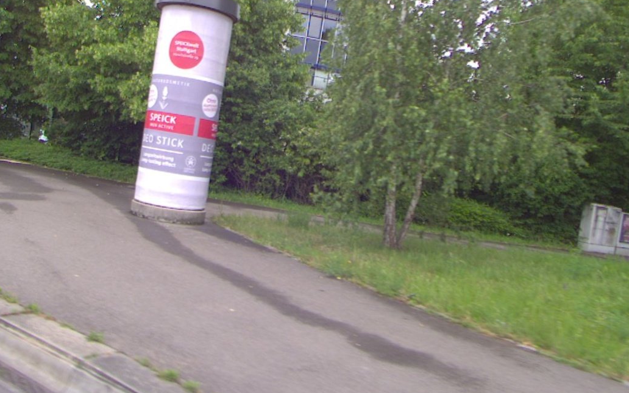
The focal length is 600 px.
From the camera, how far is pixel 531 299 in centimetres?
731

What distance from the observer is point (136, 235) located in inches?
344

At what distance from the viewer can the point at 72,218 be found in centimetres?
931

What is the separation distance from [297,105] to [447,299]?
48.9 feet

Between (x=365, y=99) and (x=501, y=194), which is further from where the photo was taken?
(x=501, y=194)

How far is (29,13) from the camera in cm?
2289

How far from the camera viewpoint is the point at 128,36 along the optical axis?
1952 cm

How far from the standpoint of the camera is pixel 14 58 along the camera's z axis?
77.2 ft

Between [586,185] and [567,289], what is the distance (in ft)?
43.5

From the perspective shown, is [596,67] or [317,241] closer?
[317,241]

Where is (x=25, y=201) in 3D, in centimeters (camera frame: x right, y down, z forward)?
(-523, 9, 1038)

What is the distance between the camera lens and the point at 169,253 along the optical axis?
7828 mm

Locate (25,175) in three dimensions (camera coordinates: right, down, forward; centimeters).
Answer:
(-788, -55, 1563)

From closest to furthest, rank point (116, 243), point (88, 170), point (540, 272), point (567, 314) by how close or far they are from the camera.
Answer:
point (567, 314)
point (116, 243)
point (540, 272)
point (88, 170)

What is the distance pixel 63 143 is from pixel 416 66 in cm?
1637

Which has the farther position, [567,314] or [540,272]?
[540,272]

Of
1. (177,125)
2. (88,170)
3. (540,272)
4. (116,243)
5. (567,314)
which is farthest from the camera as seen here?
(88,170)

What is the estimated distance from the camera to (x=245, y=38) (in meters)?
21.3

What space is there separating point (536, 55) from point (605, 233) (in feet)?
41.5

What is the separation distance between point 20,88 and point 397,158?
19.0 metres

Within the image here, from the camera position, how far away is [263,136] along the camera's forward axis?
19.8m

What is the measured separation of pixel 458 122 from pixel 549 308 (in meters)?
3.28

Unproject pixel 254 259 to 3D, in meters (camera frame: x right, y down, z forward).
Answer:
(-0.86, 0.85, 8.50)
